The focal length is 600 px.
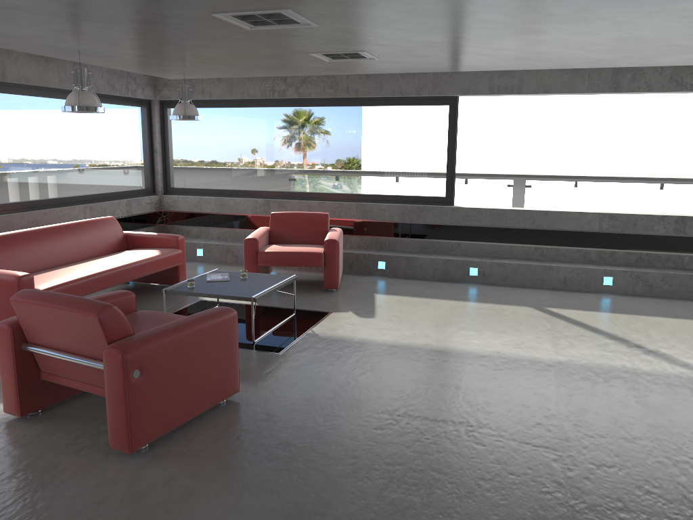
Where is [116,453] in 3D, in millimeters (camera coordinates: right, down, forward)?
(-1351, 1137, 3520)

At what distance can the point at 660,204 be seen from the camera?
973 cm

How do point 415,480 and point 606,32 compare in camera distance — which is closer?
point 415,480

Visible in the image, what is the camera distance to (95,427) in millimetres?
3845

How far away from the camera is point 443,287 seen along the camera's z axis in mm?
7743

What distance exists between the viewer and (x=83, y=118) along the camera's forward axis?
818cm

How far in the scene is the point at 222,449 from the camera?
11.8 ft

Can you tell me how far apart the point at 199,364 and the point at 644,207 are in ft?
27.7

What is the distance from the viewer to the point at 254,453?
3535 mm

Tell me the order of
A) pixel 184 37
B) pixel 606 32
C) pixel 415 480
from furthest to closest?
pixel 184 37, pixel 606 32, pixel 415 480

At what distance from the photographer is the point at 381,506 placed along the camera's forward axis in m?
3.04

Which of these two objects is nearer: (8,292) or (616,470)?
(616,470)

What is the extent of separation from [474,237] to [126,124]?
541cm

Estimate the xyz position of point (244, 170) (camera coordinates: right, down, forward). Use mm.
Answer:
(-1592, -1402, 9380)

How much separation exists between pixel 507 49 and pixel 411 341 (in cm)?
277

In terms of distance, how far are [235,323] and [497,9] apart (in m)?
2.69

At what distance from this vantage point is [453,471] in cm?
336

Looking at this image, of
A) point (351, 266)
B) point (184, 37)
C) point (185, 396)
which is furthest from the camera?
point (351, 266)

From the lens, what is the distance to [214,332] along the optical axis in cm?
398

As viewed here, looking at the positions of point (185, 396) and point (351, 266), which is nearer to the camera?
point (185, 396)

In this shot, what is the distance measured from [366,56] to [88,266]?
3572 mm

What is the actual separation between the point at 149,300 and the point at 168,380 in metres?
3.56

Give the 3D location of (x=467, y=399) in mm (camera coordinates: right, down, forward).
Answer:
(871, 1003, 4328)
